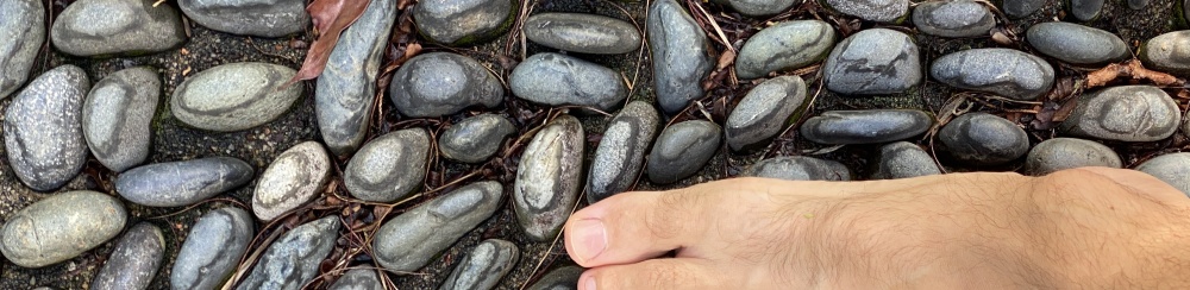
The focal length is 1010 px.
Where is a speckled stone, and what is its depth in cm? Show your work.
Position in the image: (865, 126)
Endpoints: (801, 130), (933, 123)
Size in the image = sqrt((933 - 801)**2 + (130 - 123)**2) = 132 px
Actual size ~ 5.1 cm
Depth = focal length * actual size / size in the image = 1010 * 5.1 / 132 = 39.0 cm
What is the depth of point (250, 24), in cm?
39.7
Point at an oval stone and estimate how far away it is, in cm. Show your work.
Position in the image: (182, 181)
Endpoints: (116, 190), (254, 171)
Size in the image = sqrt((254 - 116)**2 + (190 - 171)**2) = 139 px
Actual size ~ 5.5 cm
Depth = focal length * actual size / size in the image = 1010 * 5.5 / 139 = 40.0 cm
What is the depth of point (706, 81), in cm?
40.3
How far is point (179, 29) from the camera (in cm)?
40.3
